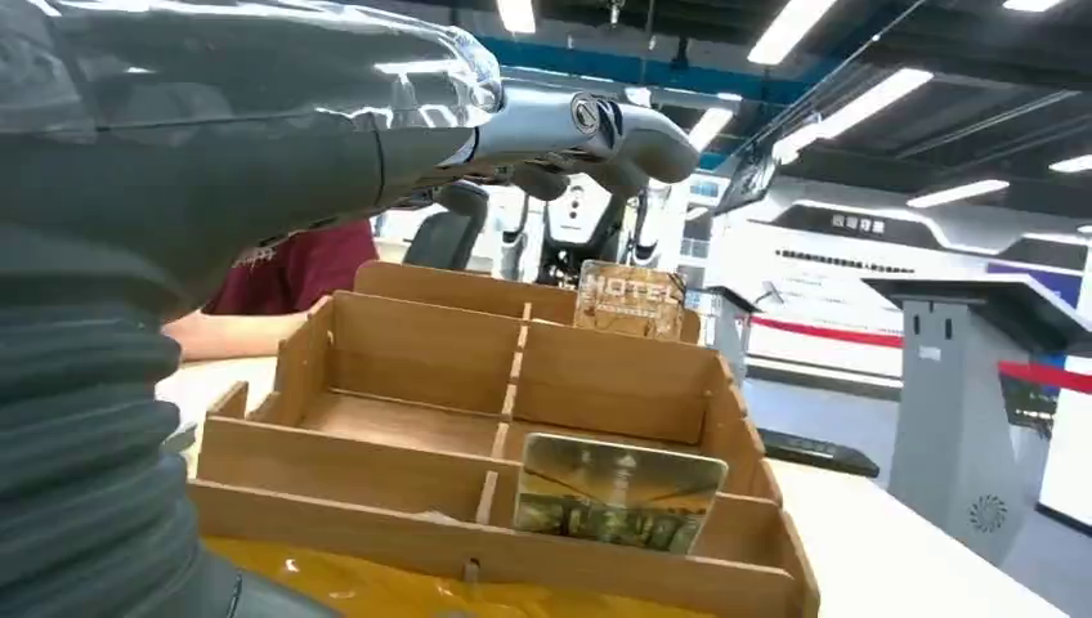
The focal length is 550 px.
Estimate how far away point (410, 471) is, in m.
0.157
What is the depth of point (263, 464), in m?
0.158
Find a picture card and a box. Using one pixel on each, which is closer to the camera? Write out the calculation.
Picture card: at (620, 489), depth ≈ 13.0 cm
Box: at (388, 349), depth ≈ 24.1 cm
Compare the depths: 13.0 < 24.1
Closer: picture card
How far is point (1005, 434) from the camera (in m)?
1.163
